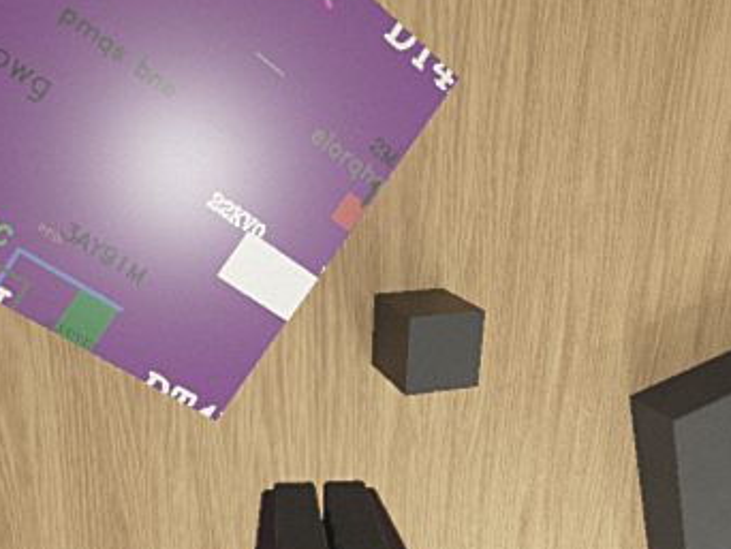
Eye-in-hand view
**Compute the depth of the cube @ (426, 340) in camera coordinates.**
About 0.336 m

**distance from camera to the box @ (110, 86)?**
About 0.231 m

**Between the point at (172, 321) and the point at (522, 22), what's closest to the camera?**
The point at (172, 321)

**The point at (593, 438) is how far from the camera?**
About 0.456 m

